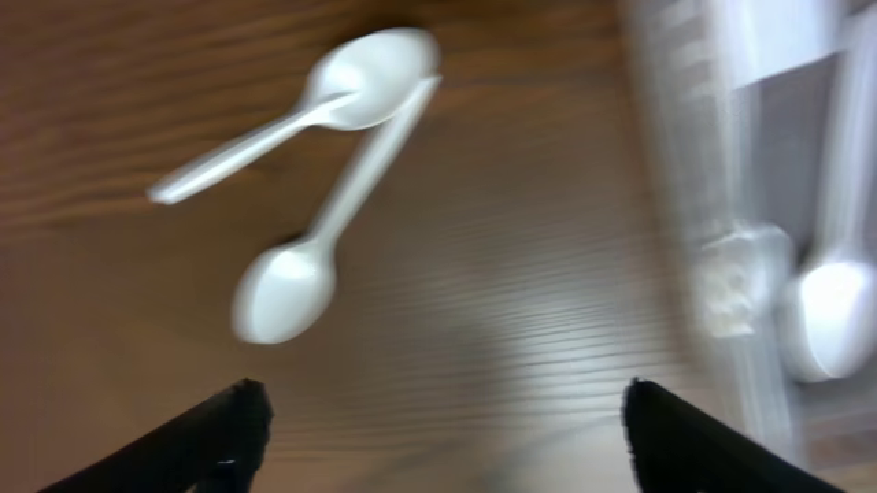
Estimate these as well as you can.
<question>Suppose you trimmed away the left half of the picture. Would most of the white plastic utensil near [288, 285] remain? Answer in JSON.</question>
<answer>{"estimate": "no"}</answer>
<question>Would shoving the white plastic utensil near [288, 285] leftward bring it closer to the middle of the picture? Answer in JSON.</question>
<answer>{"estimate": "no"}</answer>
